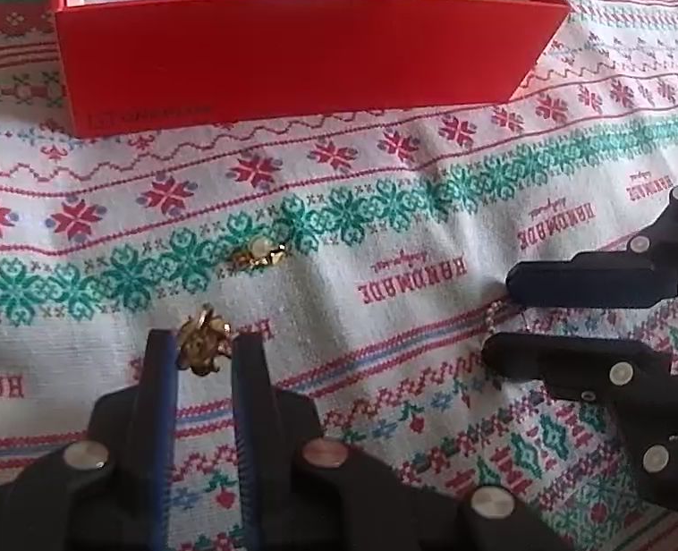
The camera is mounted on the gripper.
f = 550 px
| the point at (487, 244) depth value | 18 centimeters |
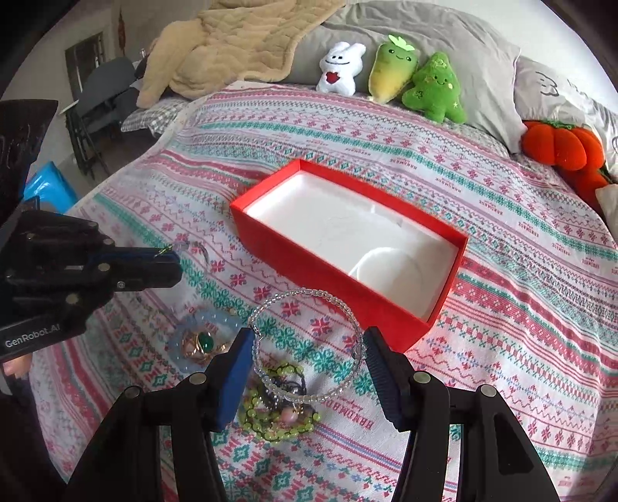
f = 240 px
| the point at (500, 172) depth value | 27 centimeters |
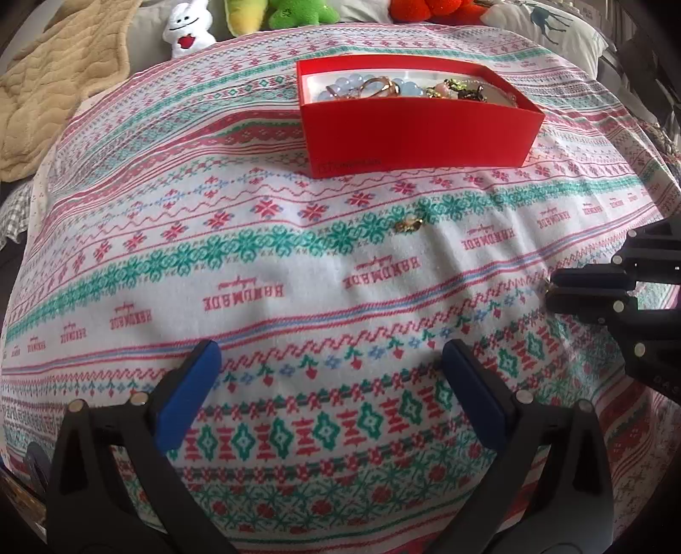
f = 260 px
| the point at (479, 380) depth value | 7 centimeters |
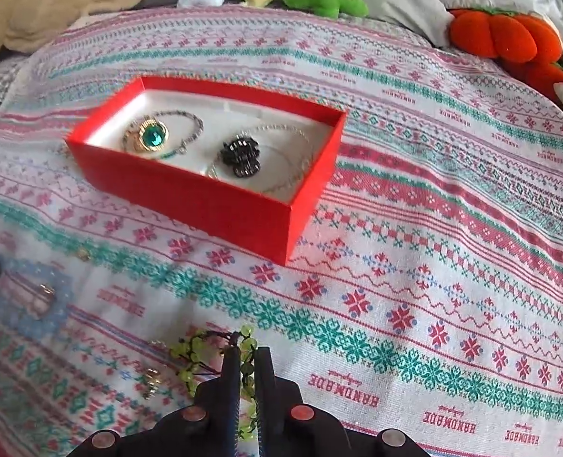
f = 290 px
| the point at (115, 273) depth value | 16 centimeters |
